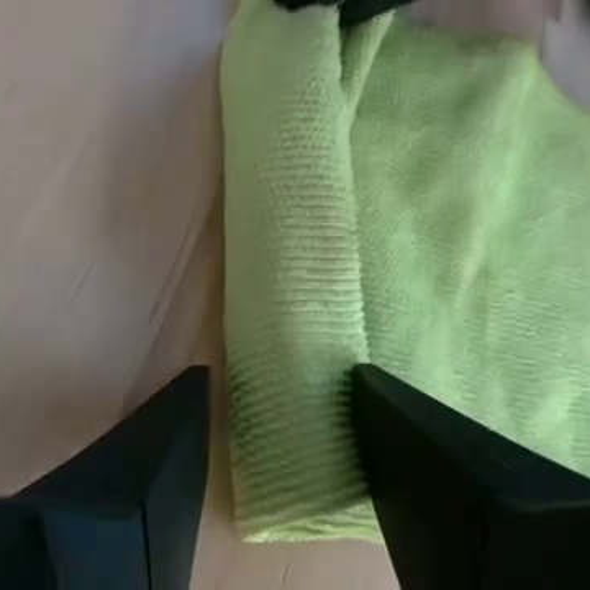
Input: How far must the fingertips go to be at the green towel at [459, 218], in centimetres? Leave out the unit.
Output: 8.1
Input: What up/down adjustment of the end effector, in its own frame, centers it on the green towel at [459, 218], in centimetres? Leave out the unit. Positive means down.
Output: -2.3
